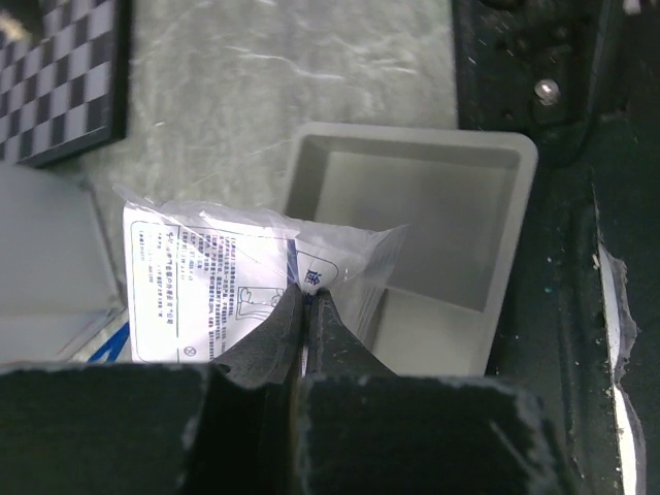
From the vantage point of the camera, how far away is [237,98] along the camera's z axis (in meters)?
0.340

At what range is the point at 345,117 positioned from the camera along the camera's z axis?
28.3cm

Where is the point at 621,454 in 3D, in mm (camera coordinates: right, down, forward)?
(136, 95, 185)

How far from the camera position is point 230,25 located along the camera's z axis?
354 millimetres

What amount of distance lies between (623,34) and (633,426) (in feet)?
0.623

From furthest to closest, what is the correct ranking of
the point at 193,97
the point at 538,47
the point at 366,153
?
the point at 193,97 → the point at 366,153 → the point at 538,47

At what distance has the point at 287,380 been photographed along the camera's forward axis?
73mm

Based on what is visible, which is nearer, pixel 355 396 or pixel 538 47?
pixel 355 396

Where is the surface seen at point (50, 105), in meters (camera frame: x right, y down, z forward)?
(-0.324, -0.168, 0.463)

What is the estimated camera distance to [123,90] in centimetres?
41.5

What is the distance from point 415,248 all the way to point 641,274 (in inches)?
4.43

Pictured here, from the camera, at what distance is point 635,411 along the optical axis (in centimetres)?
18.3

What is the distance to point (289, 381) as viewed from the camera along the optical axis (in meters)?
0.074

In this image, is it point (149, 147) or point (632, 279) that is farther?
point (149, 147)

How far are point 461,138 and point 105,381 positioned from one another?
20.2 centimetres

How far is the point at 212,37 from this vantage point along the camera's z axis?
14.33 inches

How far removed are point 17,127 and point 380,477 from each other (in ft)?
2.095
